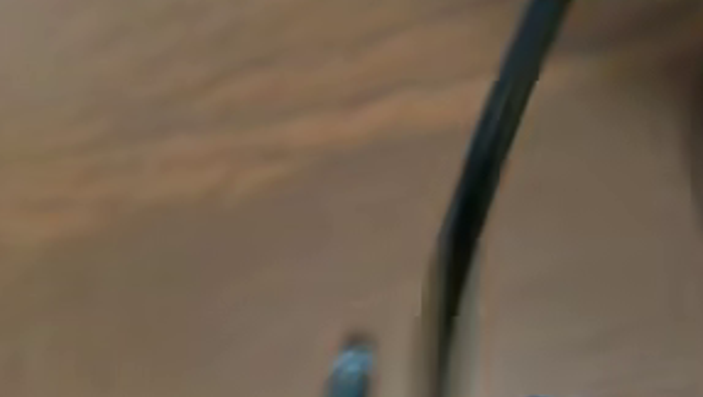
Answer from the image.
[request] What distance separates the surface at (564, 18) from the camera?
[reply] It's 31 cm away.
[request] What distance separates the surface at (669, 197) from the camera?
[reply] It's 28 cm away.
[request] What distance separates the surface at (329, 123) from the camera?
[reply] It's 33 cm away.
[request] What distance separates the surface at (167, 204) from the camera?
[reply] It's 36 cm away.
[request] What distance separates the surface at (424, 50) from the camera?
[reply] It's 32 cm away.
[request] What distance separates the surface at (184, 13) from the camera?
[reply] It's 38 cm away.
